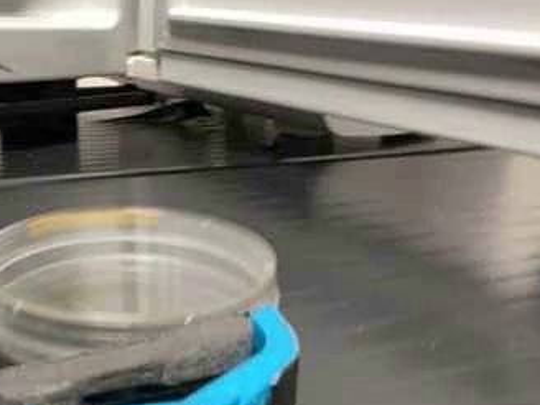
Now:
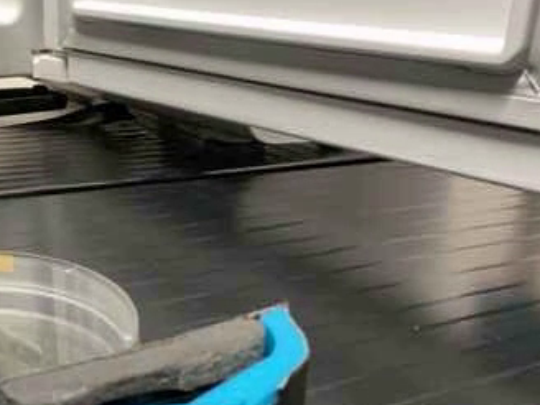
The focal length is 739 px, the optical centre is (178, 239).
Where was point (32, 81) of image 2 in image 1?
[124, 80]
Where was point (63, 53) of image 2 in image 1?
[156, 54]
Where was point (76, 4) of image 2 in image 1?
[172, 10]
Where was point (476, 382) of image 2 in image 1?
out of view
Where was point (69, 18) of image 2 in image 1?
[164, 23]
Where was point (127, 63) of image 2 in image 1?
[215, 63]
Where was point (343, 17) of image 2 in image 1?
[422, 19]
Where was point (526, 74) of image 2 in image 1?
out of view
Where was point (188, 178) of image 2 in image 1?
[269, 166]
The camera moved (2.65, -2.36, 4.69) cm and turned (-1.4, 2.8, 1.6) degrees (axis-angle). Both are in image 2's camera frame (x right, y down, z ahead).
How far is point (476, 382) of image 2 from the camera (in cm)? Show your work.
Same point in image 1: out of view, so can't triangulate
Depth ≈ 20.9 cm
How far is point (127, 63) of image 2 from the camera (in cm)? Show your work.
Same point in image 1: (215, 63)
Lens distortion: small
With the camera's turn undone = (215, 63) rotated by (1.4, -2.8, -1.6) degrees = (174, 44)
Parallax in x = 174 − 127 = 47 px
Pixels from centre = 174 − 178 = -4 px
Depth = (focal length × move right − pixels from centre × move ahead) ÷ parallax = (739 × 2.65 − (-4) × 4.69) ÷ 47 = (1958.35 − (-18.76)) ÷ 47 = 1977.11 ÷ 47 = 42.1 cm
